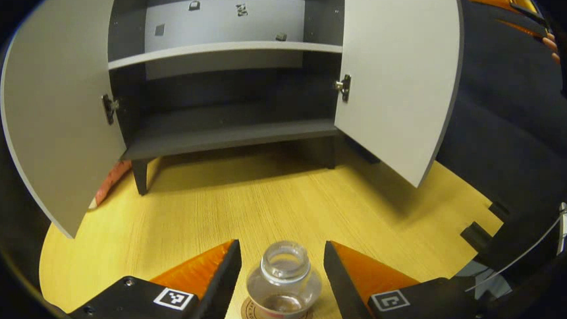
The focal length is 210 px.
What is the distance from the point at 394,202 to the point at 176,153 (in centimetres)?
43.1

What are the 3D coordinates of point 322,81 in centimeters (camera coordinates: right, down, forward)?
(9.1, -20.9, 46.0)

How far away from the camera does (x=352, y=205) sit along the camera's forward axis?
0.38 m

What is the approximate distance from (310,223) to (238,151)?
0.29m

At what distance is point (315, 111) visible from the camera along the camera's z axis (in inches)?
19.39

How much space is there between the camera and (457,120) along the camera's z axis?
858 mm

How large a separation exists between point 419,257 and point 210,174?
45.4 centimetres

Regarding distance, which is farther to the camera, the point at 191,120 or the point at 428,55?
the point at 191,120

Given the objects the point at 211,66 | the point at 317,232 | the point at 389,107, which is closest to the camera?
the point at 389,107

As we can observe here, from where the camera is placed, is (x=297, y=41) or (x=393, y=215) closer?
(x=393, y=215)

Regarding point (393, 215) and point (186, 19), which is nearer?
point (393, 215)

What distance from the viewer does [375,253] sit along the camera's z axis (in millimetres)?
279

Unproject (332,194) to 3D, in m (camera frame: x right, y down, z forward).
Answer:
(0.097, 0.079, 0.403)

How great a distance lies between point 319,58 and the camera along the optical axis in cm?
45.6

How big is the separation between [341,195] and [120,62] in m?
0.50

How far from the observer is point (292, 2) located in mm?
479

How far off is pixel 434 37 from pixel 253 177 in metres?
0.43

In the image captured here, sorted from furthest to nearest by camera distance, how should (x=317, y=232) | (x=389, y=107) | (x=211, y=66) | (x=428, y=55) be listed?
(x=211, y=66)
(x=317, y=232)
(x=389, y=107)
(x=428, y=55)

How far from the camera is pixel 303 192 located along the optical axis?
16.01 inches

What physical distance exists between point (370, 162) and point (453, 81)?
35.9 cm

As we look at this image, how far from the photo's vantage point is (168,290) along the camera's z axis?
6.5 centimetres

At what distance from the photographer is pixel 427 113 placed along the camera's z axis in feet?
0.69

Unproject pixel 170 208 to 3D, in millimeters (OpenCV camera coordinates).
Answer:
(-214, 106, 349)
